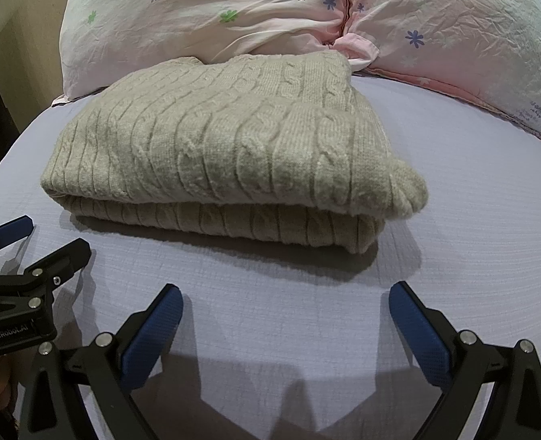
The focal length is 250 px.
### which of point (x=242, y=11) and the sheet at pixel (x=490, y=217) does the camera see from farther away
Point (x=242, y=11).

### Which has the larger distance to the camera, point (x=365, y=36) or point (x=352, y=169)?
Point (x=365, y=36).

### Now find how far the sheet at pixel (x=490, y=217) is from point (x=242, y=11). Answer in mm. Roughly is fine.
About 346 millimeters.

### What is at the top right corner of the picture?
It is a pale pillow with a small flower pattern.

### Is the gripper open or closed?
The gripper is open, with a wide gap between its fingers.

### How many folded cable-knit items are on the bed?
Just one.

